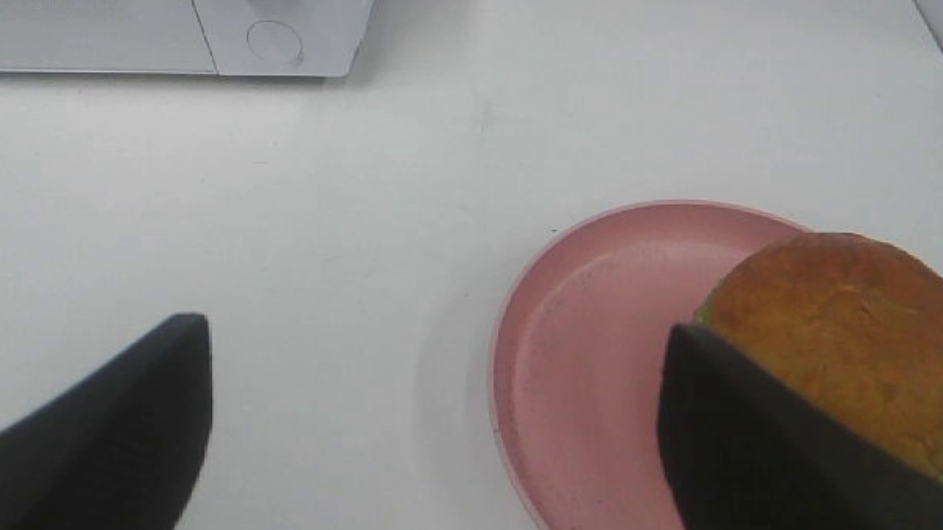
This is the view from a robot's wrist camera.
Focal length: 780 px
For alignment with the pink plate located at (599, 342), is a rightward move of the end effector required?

yes

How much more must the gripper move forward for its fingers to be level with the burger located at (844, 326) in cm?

About 13.5 cm along the axis.

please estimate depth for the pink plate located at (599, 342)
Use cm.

Maybe 39.0 cm.

